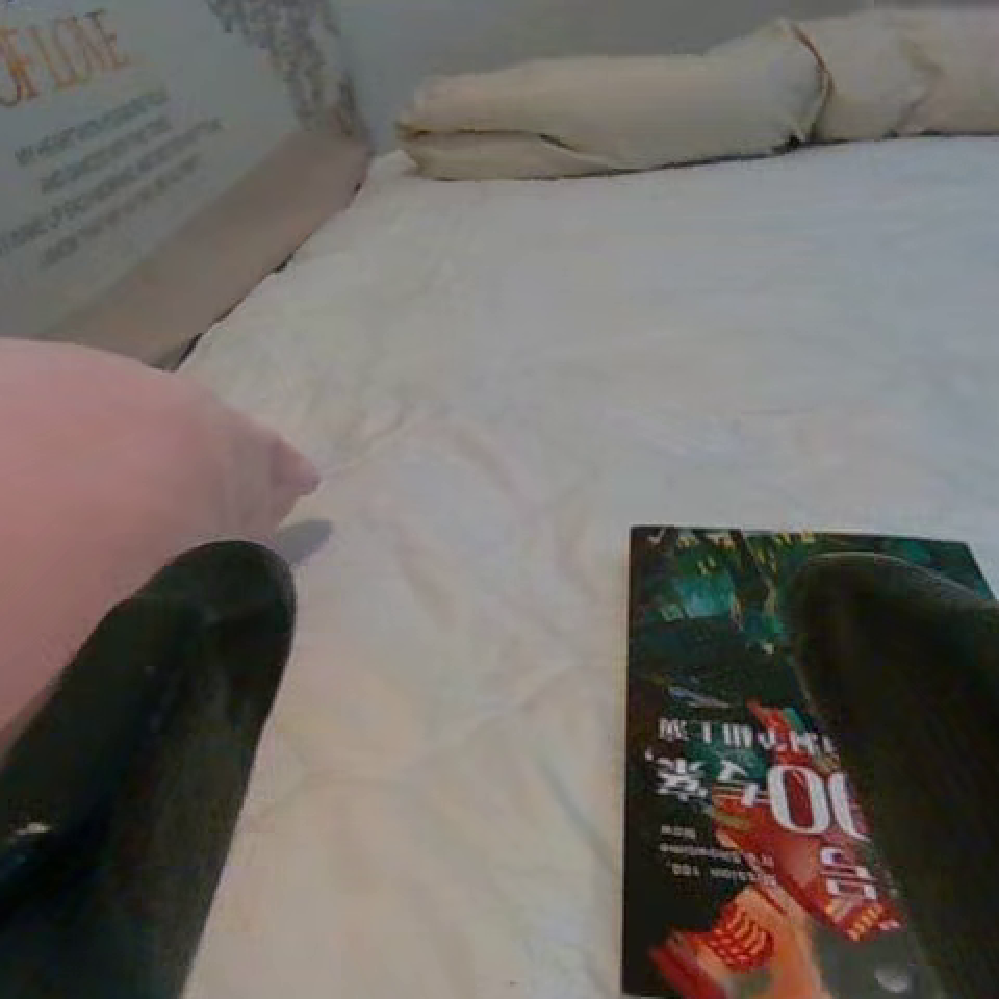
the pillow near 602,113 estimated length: 516 mm.
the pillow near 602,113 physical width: 139 mm.
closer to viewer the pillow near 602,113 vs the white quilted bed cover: The white quilted bed cover.
